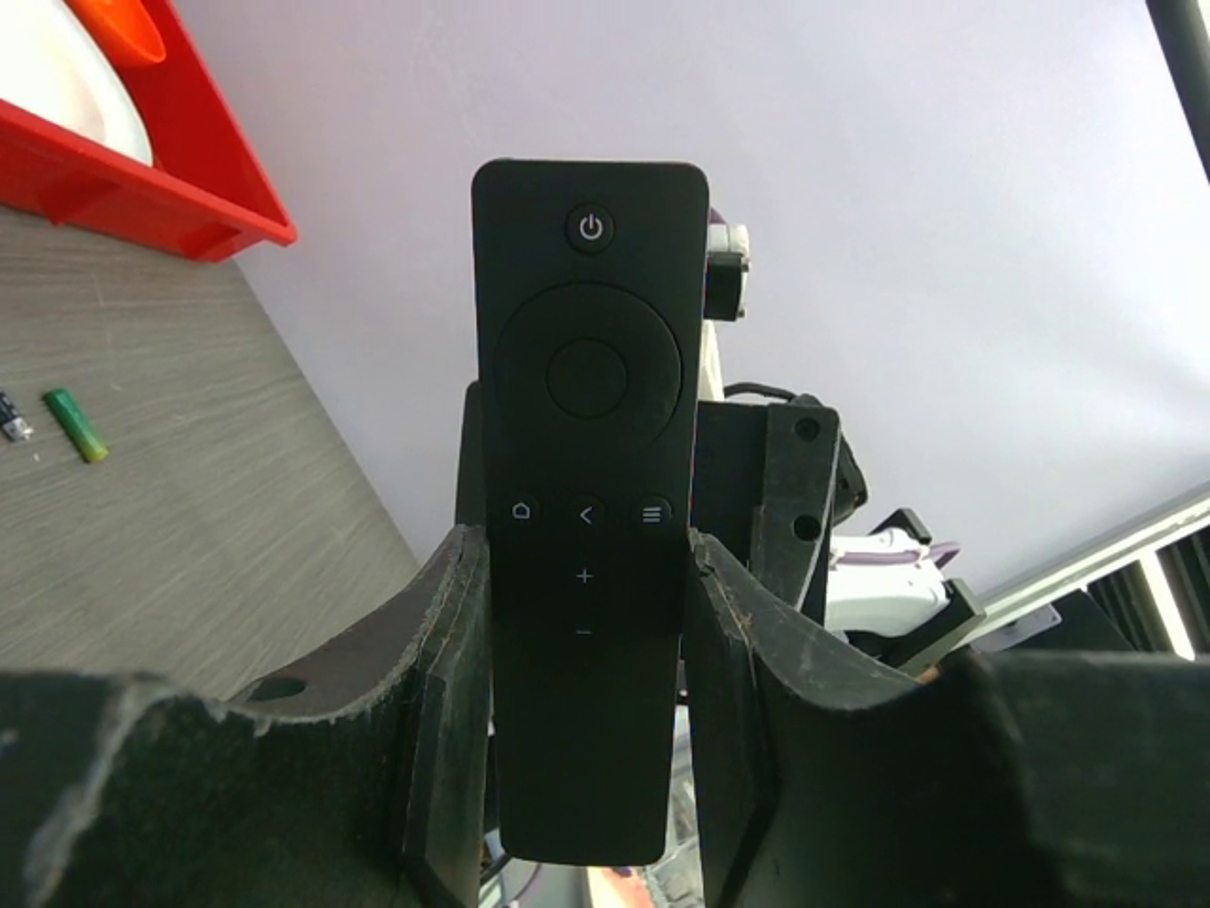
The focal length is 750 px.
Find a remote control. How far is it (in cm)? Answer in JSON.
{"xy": [590, 250], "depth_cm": 11.9}
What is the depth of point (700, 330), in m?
0.125
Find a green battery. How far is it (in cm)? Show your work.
Location: (61, 401)
Opposite edges: (51, 390), (99, 458)
Span in the image = sqrt((99 - 51)**2 + (458 - 390)**2) = 83 px
Actual span ~ 4.2 cm
Depth = focal length * actual span / span in the image = 750 * 4.2 / 83 = 38.0 cm
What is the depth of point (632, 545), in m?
0.138
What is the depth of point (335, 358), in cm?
75.3
